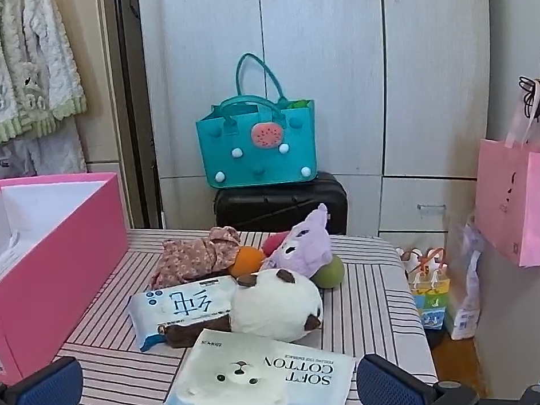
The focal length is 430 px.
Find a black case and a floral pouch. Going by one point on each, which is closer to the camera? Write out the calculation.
Black case: pixel (281, 208), depth: about 110.2 cm
Floral pouch: pixel (195, 256), depth: about 48.1 cm
Comparison: 48.1 < 110.2
Answer: floral pouch
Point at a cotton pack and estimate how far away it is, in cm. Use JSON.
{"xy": [264, 397], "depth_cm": 31.4}
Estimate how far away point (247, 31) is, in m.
1.092
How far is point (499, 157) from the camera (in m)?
0.896
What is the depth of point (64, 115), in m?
1.220
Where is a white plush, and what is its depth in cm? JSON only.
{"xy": [275, 305], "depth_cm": 36.4}
